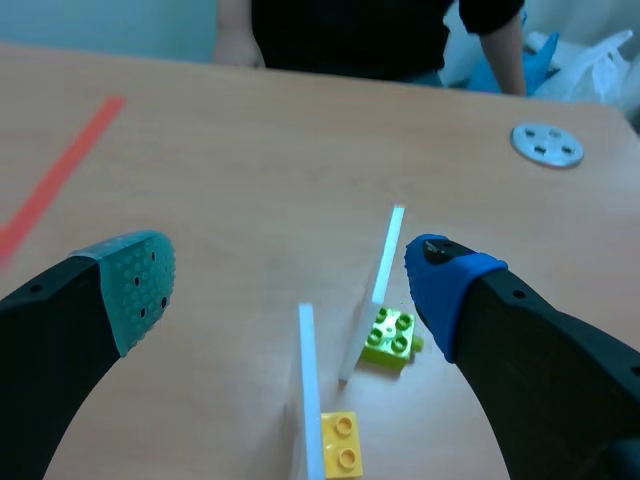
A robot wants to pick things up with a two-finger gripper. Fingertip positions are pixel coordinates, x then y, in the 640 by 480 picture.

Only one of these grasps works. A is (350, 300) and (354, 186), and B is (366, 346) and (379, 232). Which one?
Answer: B

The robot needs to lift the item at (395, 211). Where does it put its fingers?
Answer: [[351, 276], [402, 291]]

